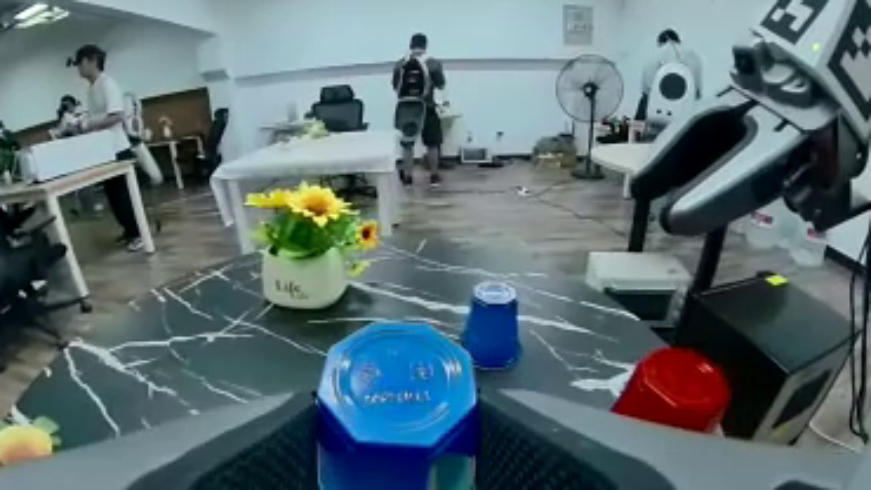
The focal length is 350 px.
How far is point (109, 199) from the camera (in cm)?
252.6
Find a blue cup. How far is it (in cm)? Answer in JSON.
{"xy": [396, 434], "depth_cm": 8.3}
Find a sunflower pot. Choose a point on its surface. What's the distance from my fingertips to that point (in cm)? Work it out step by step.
Where the fingertips would meet: at (417, 385), depth ≈ 11.0 cm
Sunflower pot: at (311, 283), depth ≈ 48.8 cm
Ahead = object depth − fingertip depth = 48.8 − 11.0 = 37.8 cm
Right of the fingertips ≈ -12.2 cm
Down from the fingertips ≈ 3.4 cm
Total distance = √(ahead² + right² + down²) = √(37.8² + (-12.2)² + 3.4²) = 39.9 cm
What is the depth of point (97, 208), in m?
3.760
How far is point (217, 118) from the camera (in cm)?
477.0
